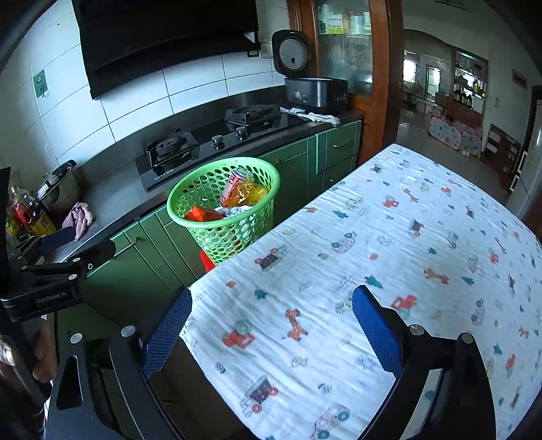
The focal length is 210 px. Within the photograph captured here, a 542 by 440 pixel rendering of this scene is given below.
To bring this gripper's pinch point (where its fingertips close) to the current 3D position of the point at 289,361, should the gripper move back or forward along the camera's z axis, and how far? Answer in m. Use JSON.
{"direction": "forward", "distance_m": 0.082}

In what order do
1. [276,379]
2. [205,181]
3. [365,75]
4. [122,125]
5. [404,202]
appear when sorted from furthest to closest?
[365,75], [122,125], [205,181], [404,202], [276,379]

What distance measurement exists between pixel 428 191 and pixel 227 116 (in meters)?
0.901

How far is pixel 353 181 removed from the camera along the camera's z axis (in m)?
0.443

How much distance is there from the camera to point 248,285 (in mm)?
293

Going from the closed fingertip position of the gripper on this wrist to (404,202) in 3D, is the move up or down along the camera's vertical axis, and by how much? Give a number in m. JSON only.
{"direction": "up", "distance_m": 0.095}

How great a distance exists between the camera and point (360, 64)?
0.807m

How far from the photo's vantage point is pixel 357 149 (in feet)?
3.517

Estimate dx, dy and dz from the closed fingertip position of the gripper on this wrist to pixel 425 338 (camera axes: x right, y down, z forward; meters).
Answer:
(0.060, 0.006, -0.072)

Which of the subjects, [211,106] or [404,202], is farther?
[211,106]

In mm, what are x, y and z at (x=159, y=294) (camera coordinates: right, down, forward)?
(-445, 259, 730)

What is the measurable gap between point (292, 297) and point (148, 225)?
50.9cm

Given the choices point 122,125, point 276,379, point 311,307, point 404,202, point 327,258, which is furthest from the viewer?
point 122,125

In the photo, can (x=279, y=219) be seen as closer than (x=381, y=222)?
No

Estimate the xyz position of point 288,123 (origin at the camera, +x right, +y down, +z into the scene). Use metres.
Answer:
(0.080, -0.465, 0.819)

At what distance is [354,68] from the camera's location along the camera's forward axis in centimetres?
85.4

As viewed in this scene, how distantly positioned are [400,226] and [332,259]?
0.516 ft

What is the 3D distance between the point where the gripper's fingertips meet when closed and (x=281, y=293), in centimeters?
15.7

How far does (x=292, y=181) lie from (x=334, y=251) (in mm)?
617

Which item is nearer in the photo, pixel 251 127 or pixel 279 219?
pixel 251 127

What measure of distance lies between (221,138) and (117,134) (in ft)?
1.813

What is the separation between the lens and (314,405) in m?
0.168

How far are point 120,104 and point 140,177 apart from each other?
44.5 cm

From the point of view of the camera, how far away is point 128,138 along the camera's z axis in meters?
0.752

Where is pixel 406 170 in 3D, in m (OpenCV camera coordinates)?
(0.369, -0.162, 0.460)

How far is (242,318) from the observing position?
10.11 inches

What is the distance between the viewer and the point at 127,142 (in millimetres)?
758
